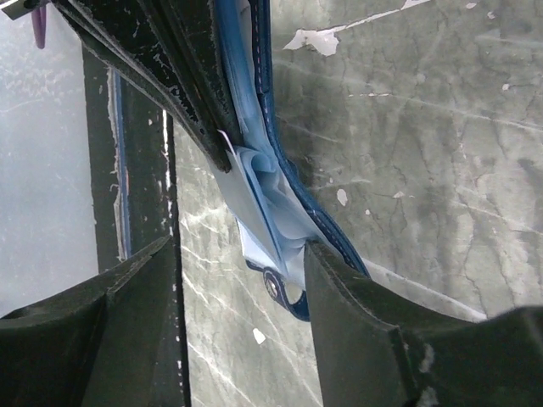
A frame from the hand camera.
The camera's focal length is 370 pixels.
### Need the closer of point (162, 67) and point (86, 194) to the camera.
Should be point (162, 67).

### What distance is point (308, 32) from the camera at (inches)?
It's 7.7 inches away.

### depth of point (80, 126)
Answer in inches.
I'd say 13.7 inches.

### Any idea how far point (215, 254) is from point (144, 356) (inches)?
Around 5.7 inches, point to point.

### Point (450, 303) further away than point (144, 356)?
Yes

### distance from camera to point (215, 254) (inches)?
Maybe 9.9 inches.

